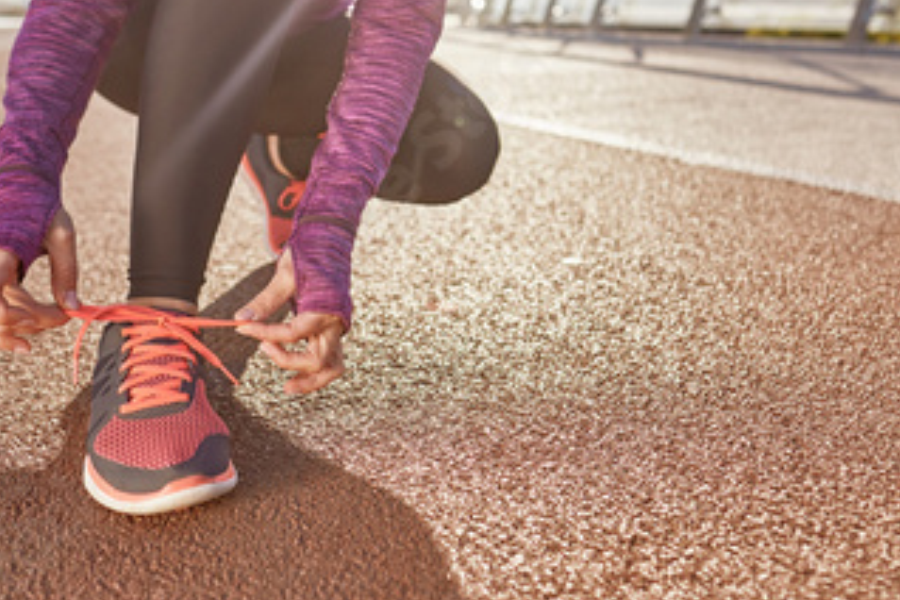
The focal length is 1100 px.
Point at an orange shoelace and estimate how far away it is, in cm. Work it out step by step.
Position in the image: (148, 355)
Endpoints: (66, 312), (236, 377)
Size in the image = √((236 - 66)² + (377 - 312)²) = 182 px
Physical size ≈ 12.5 cm
Distance from the camera = focal length × physical size / size in the image = 1100 × 12.5 / 182 = 75.5 cm
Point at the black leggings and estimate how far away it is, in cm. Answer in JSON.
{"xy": [250, 80], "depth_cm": 85.1}
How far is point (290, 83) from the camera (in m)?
1.08
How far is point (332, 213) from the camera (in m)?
0.79
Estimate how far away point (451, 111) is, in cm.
114.9
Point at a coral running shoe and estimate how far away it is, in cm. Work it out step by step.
Position in the image: (154, 414)
Endpoints: (140, 307), (165, 510)
Size in the image = √((165 - 140)² + (510 - 307)²) = 205 px
Physical size ≈ 13.5 cm
Distance from the camera = focal length × physical size / size in the image = 1100 × 13.5 / 205 = 72.4 cm
